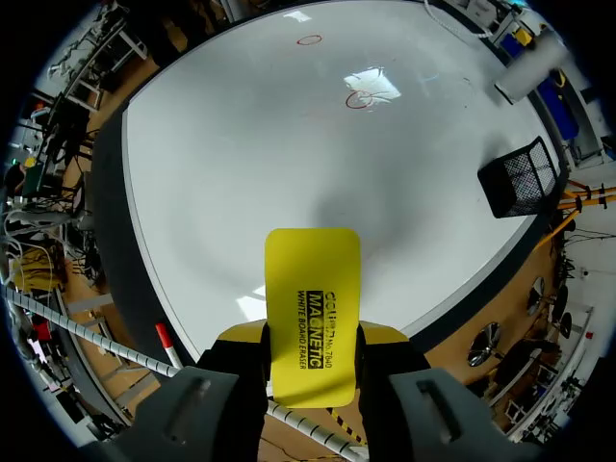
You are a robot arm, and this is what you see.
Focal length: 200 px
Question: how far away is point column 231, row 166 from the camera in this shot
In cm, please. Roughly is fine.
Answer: 21 cm

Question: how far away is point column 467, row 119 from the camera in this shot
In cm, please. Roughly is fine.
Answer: 20 cm

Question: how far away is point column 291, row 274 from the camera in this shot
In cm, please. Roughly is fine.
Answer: 9 cm

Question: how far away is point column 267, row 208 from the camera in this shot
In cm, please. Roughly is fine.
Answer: 20 cm

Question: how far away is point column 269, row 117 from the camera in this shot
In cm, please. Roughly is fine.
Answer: 21 cm

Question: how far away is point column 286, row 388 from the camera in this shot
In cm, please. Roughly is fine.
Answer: 8 cm

